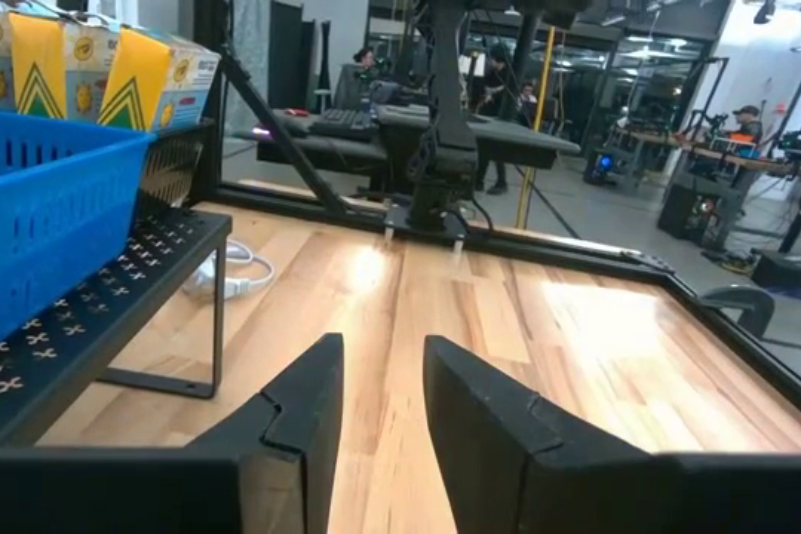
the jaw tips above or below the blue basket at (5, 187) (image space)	Below.
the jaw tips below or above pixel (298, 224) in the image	Below.
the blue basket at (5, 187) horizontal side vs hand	Left.
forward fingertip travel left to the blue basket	3.2 cm.
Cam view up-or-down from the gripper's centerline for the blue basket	Up.
